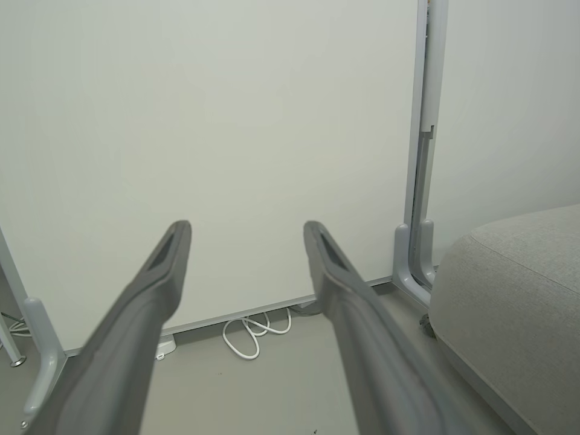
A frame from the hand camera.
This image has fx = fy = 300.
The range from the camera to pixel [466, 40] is 72.0 centimeters.
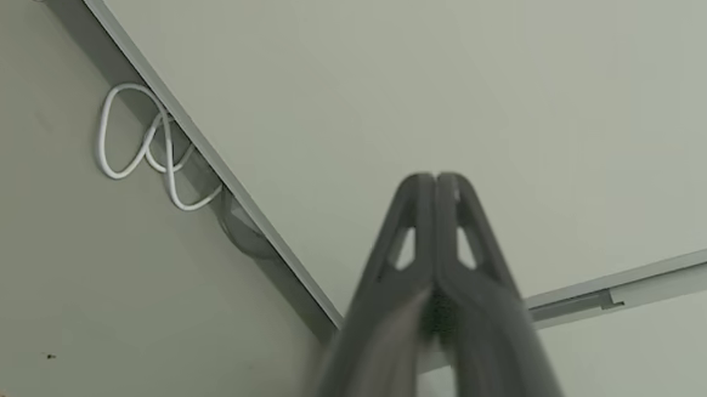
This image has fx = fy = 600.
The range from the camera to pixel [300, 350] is 100.7 centimeters.
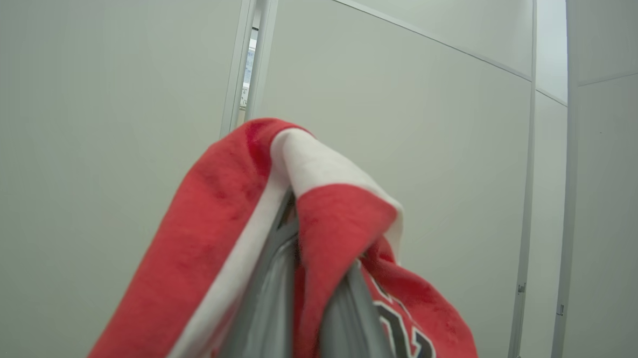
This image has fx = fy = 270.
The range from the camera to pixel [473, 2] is 85.7 centimeters.
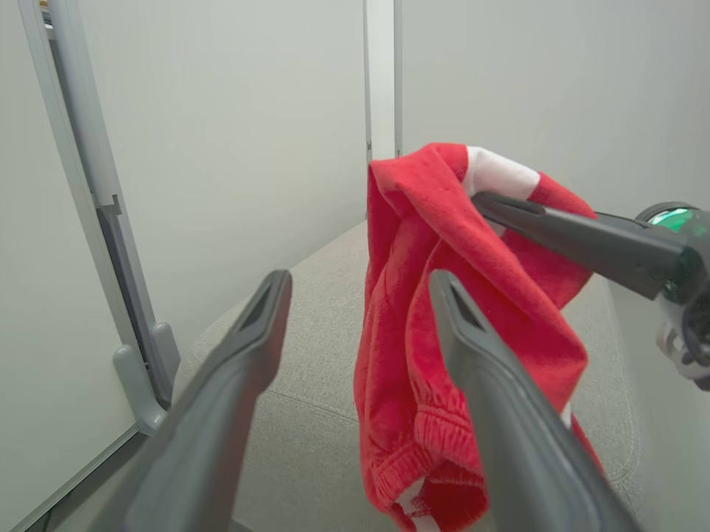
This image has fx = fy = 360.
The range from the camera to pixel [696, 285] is 12.2 centimeters.
